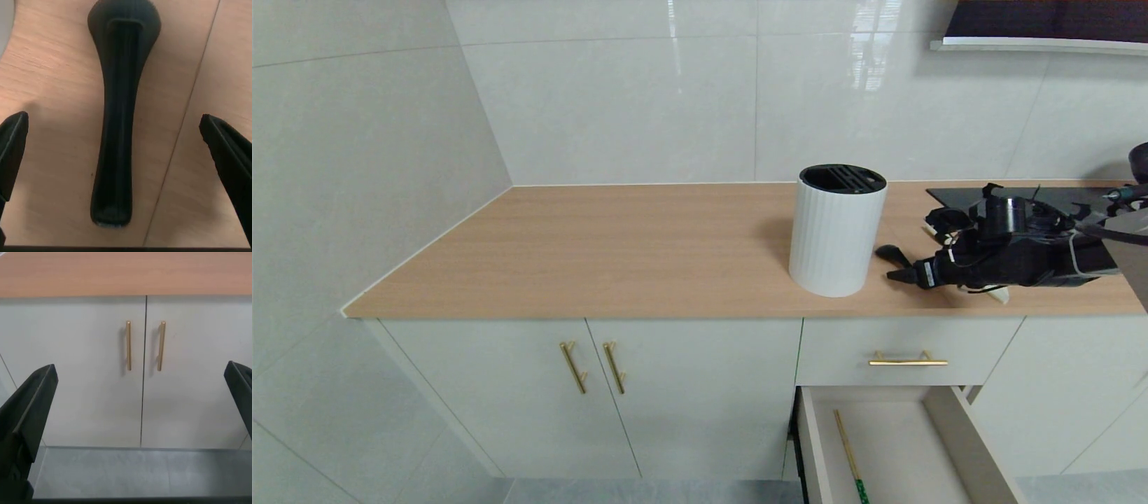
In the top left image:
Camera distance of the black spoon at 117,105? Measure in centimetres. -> about 13.0 centimetres
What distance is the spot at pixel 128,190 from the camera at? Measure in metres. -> about 0.126 metres
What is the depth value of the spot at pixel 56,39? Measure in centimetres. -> about 14.3 centimetres
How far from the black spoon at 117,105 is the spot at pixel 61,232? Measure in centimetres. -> about 7.7 centimetres
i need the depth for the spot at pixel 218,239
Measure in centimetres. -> about 12.9 centimetres
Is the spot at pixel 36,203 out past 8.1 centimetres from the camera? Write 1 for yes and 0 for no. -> 1
